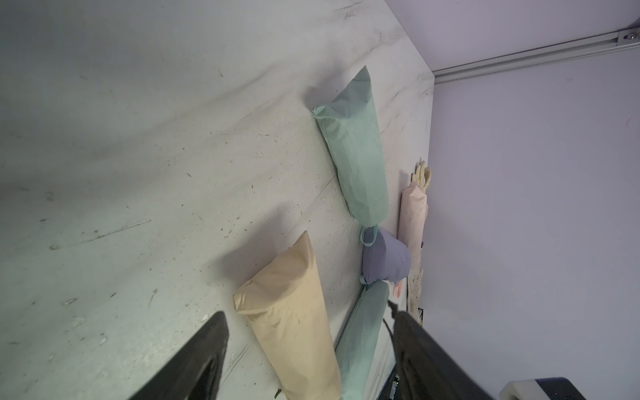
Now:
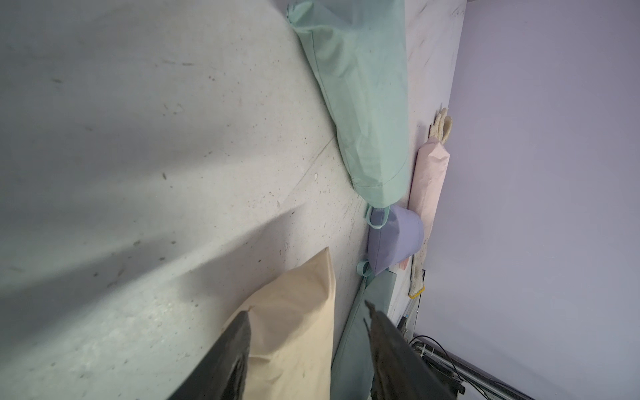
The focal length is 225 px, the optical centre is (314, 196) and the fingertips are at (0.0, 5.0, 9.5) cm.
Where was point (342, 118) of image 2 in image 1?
[340, 163]
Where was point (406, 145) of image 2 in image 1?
[384, 182]
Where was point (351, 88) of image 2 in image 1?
[345, 146]
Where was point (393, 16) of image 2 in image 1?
[367, 111]
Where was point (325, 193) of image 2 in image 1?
[330, 212]
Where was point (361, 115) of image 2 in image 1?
[352, 161]
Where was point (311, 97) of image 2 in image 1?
[322, 151]
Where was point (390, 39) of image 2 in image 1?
[366, 122]
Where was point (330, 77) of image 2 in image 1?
[334, 140]
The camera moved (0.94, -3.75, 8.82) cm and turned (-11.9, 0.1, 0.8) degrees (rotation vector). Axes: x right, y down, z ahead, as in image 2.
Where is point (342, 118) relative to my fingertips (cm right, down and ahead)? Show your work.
Match in image 1: (340, 163)
Lens distortion: small
Corrected for the turn = (340, 163) rotated by (11.9, -0.1, -0.8) degrees = (340, 113)
Disparity in y = 113 − 118 = -5 px, too small to triangulate
Estimated depth ≈ 15.2 cm
Right of the camera ≈ 1.9 cm
Down from the camera ≈ -5.0 cm
Offset = (right, down, depth) − fingertips = (1.9, -5.0, 15.2) − (0.0, 5.0, 9.5) = (1.9, -10.0, 5.7) cm
Between the fingers? no
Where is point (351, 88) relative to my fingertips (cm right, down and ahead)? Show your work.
Match in image 1: (345, 146)
Lens distortion: small
Corrected for the turn = (345, 146) rotated by (11.9, -0.1, -0.8) degrees = (346, 93)
Disparity in x = 346 − 351 = -5 px, too small to triangulate
Estimated depth ≈ 13.4 cm
Right of the camera ≈ 2.2 cm
Down from the camera ≈ -6.1 cm
Offset = (right, down, depth) − fingertips = (2.2, -6.1, 13.4) − (0.0, 5.0, 9.5) = (2.2, -11.1, 3.9) cm
Between the fingers? no
